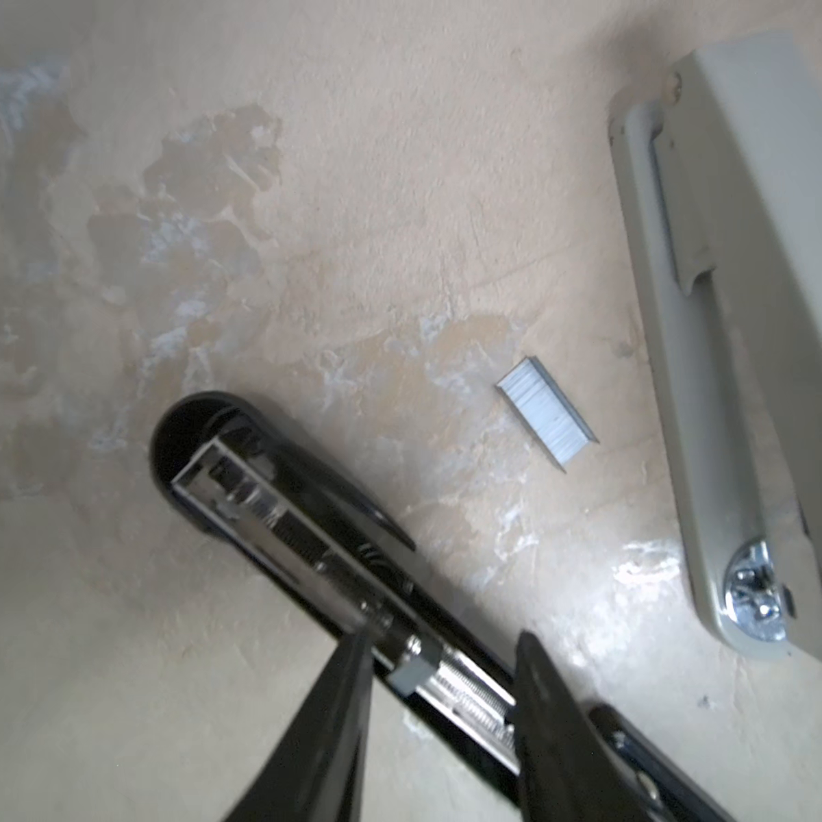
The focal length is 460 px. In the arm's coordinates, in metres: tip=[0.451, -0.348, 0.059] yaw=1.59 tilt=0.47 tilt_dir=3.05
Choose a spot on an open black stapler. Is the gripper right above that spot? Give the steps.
Open black stapler: pixel (305, 526)
Where the gripper would land: (428, 605)
Offset right in the picture: about -0.030 m
Offset up in the picture: about 0.022 m
Picture right, in the arm's axes = (cos(yaw), sin(yaw)) = (cos(1.59), sin(1.59)) = (-0.019, 1.000)
Picture up, in the arm's axes = (-sin(yaw), cos(yaw)) = (-1.000, -0.019)
Move = offset right * picture right + offset up * picture up = -0.030 * (-0.019, 1.000) + 0.022 * (-1.000, -0.019) = (-0.021, -0.030) m
Target = tip + move = (0.451, -0.348) + (-0.021, -0.030) = (0.430, -0.378) m
Distance to move = sqrt((-0.021)^2 + (-0.030)^2) = 0.037 m
Lined up (within 0.02 m)? 0.037 >= 0.02, so no
